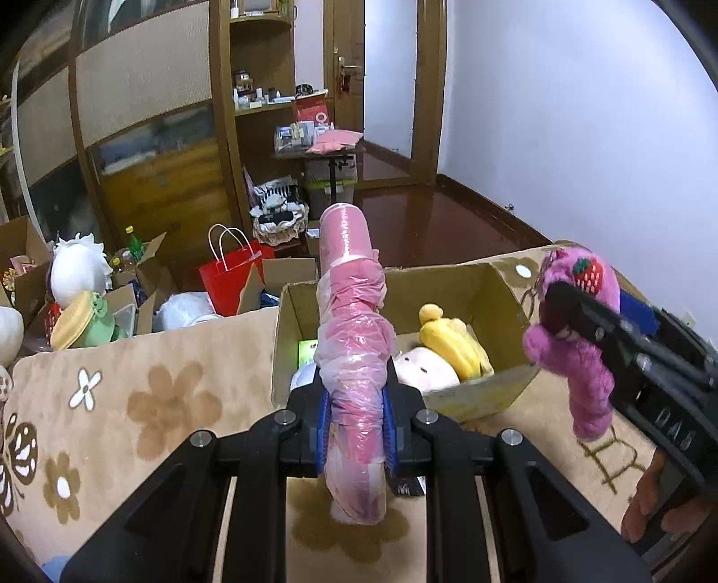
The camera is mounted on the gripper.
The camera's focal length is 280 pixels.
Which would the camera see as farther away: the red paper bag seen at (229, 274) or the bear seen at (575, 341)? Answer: red paper bag
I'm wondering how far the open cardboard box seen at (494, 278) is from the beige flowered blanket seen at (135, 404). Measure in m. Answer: 0.490
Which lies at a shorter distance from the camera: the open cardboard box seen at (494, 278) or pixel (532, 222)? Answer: open cardboard box seen at (494, 278)
